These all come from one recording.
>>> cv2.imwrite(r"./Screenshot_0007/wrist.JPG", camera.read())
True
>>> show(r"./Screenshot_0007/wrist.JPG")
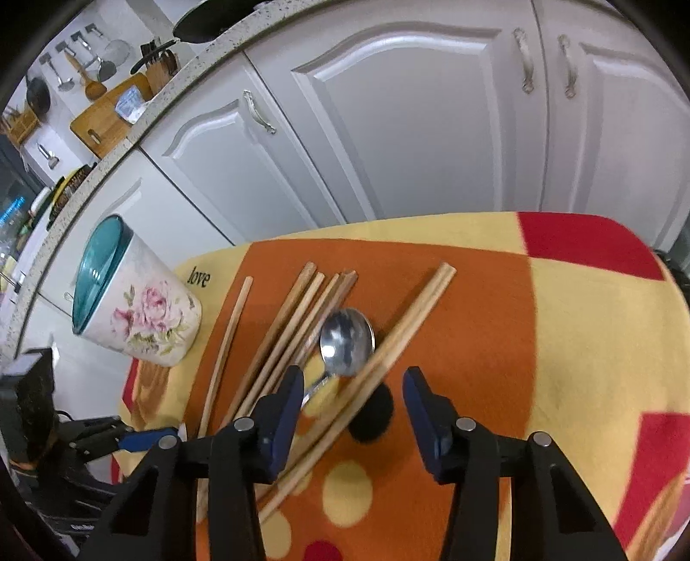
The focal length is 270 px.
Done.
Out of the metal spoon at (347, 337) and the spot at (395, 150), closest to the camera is the metal spoon at (347, 337).
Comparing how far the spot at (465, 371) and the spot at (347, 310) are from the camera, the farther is the spot at (347, 310).
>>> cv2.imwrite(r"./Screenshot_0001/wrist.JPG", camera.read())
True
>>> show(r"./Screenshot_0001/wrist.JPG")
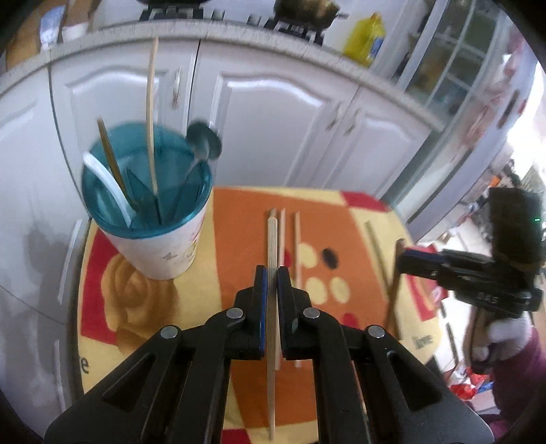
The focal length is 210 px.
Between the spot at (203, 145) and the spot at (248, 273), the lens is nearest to the spot at (203, 145).
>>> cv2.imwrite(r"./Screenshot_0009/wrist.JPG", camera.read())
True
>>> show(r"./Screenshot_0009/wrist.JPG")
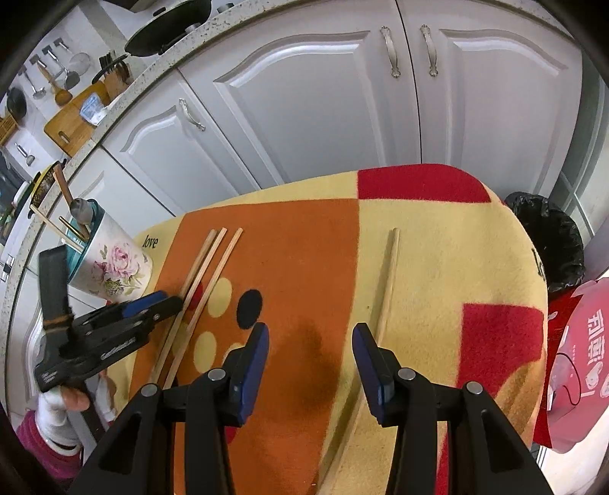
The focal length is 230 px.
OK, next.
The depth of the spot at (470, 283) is 14.4 cm.
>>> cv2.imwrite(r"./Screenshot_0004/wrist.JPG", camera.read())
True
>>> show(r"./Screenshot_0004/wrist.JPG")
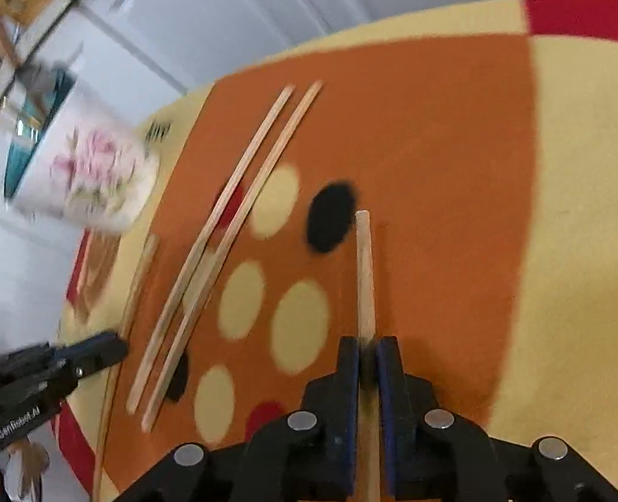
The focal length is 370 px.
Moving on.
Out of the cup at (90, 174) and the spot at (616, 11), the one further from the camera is the cup at (90, 174).
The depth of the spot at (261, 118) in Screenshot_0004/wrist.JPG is 23.5 cm.
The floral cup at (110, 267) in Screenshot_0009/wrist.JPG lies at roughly 22.3 cm from the camera.
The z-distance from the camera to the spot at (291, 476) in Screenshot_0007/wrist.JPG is 14.1 cm.
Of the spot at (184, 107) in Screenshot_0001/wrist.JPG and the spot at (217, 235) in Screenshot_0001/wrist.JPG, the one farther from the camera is the spot at (184, 107) in Screenshot_0001/wrist.JPG.
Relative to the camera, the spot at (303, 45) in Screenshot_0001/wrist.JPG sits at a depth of 35.3 cm.
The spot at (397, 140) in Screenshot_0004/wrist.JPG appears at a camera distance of 16.4 cm.
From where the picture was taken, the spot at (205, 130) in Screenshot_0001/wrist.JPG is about 16.5 cm away.
